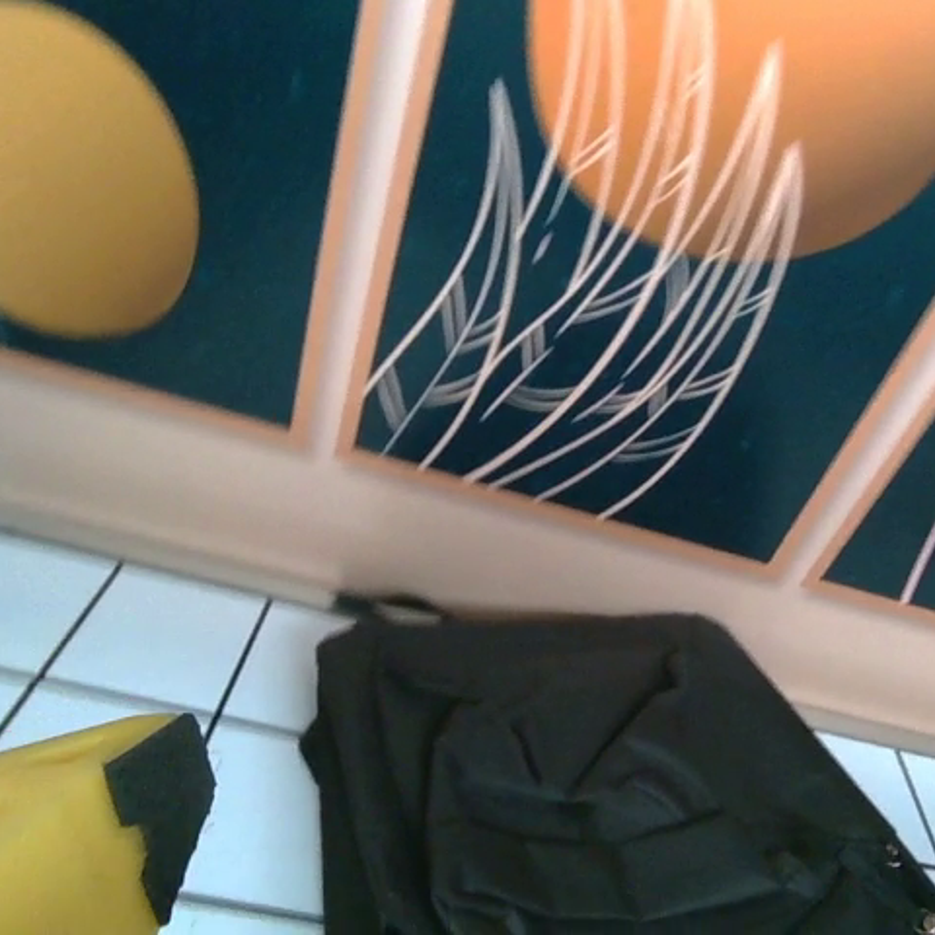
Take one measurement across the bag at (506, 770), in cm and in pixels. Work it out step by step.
Real span ≈ 32.3 cm
Opposite edges: (312, 770), (840, 770)
Span in the image = 840 - 312 = 528 px
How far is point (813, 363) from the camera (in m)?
0.48
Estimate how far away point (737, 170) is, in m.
0.41
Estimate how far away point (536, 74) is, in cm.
38.9
